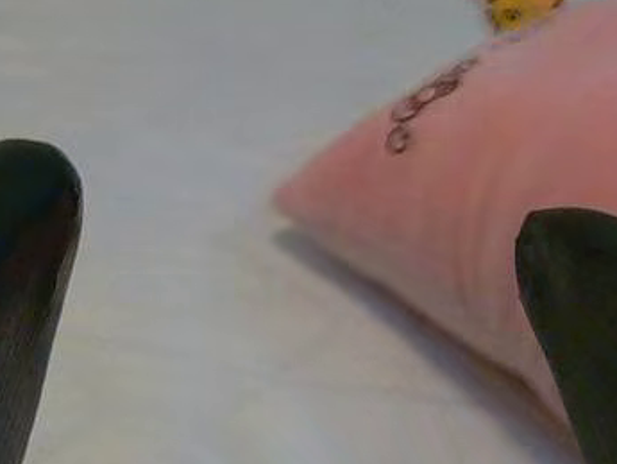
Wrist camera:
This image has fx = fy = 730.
Operator: Which has the larger depth value, the pillow located at [592, 178] or point [254, 90]?
Robot: point [254, 90]
Operator: How much extra depth does point [381, 52] have over point [169, 217], in inches?
Robot: 9.0 inches
Operator: Is point [460, 108] more than 6 inches from where the picture was taken? Return a boolean.
Robot: true
Operator: Point [494, 403] is how far from the camera, in inches?
Robot: 12.4 inches
Operator: Need depth of point [464, 416] from the camera. Answer in inches.
Robot: 12.1 inches
Operator: Distance of point [381, 52] relative to point [460, 108], in inches?
Robot: 12.7 inches
